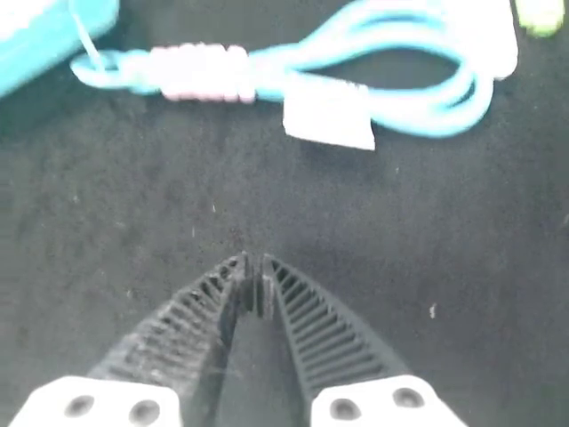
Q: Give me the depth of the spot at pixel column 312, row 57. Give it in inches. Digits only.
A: 6.3
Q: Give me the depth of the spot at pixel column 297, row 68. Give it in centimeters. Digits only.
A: 16.0
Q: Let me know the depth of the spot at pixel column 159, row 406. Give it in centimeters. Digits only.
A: 7.4
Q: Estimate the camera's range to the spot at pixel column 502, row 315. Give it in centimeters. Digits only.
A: 15.3
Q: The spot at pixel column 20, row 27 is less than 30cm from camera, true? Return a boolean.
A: True
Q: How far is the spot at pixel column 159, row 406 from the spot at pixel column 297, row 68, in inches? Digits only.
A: 5.1
